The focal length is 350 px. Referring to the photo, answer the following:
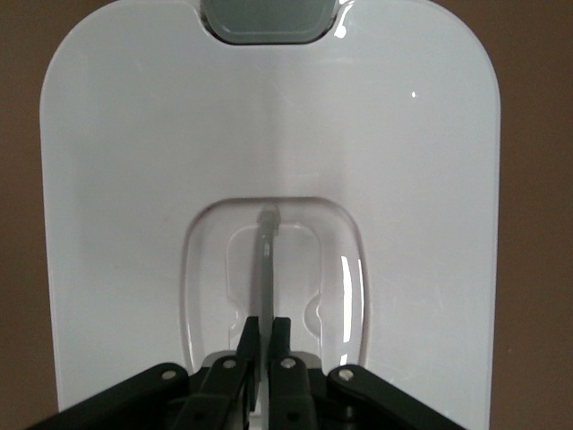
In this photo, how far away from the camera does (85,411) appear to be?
0.09 m

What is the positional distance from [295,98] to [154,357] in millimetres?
153

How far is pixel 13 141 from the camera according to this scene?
313mm

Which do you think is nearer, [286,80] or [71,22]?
[286,80]

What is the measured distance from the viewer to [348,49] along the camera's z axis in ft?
0.55

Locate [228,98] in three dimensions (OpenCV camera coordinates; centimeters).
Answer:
(-2.9, -5.8, 16.7)

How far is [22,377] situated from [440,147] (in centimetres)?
40.7

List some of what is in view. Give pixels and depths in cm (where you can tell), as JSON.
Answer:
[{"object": "thin clear handle", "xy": [266, 241]}, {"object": "lid", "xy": [135, 179], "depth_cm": 16.9}]

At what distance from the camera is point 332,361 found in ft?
0.62

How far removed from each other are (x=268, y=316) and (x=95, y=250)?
9.5 centimetres

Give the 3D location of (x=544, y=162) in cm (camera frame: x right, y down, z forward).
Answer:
(24.5, -5.4, 33.0)

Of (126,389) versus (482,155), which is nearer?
(126,389)

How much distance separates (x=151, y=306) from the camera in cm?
18.0

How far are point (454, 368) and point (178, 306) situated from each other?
150 mm

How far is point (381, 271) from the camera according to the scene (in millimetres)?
180

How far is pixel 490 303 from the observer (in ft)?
0.60

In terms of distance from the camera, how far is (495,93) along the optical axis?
0.17 meters

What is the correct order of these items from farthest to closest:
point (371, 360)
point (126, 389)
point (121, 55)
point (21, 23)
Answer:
point (21, 23), point (371, 360), point (121, 55), point (126, 389)
